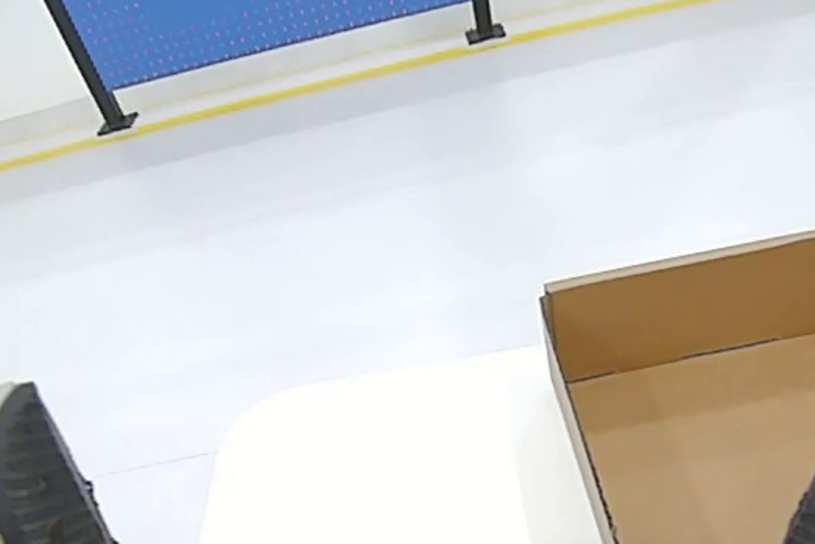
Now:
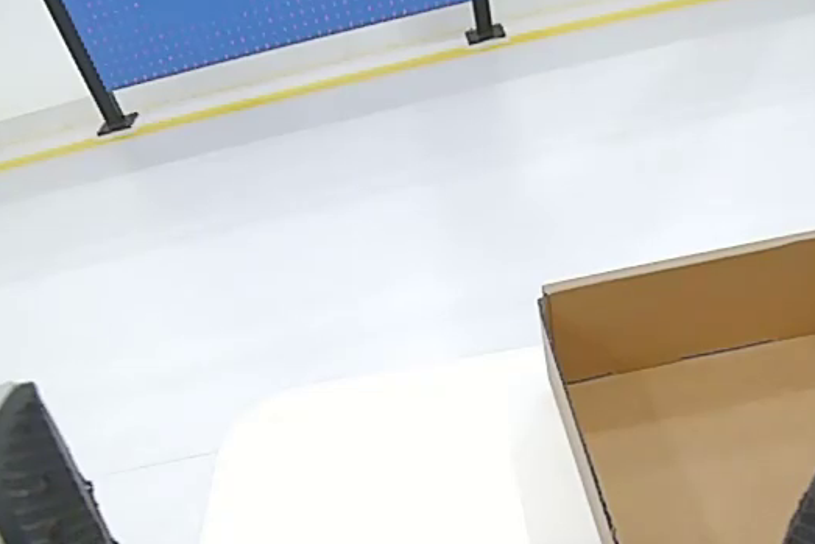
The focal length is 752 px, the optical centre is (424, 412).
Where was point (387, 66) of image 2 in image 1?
[387, 66]
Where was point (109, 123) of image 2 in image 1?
[110, 123]
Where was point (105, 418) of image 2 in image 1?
[105, 418]
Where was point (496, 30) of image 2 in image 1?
[496, 29]
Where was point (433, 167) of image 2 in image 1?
[434, 167]
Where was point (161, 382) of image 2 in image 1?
[161, 382]
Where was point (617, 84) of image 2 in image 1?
[618, 84]
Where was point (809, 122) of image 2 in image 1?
[809, 122]
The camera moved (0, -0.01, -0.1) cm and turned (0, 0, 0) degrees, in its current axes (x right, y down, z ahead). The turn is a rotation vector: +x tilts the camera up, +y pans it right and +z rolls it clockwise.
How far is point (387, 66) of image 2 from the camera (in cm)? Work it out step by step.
Match in image 1: (387, 66)
Lens distortion: small
Corrected for the turn = (387, 66) rotated by (0, 0, 0) degrees = (387, 66)
Disparity in x = 387 - 387 = 0 px, too small to triangulate
Estimated depth: about 251.2 cm
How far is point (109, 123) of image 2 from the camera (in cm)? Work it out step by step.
Match in image 1: (110, 123)
Lens distortion: small
Corrected for the turn = (110, 123) rotated by (0, 0, 0) degrees = (110, 123)
Disparity in x = 110 - 109 = 1 px, too small to triangulate
Estimated depth: about 259.9 cm
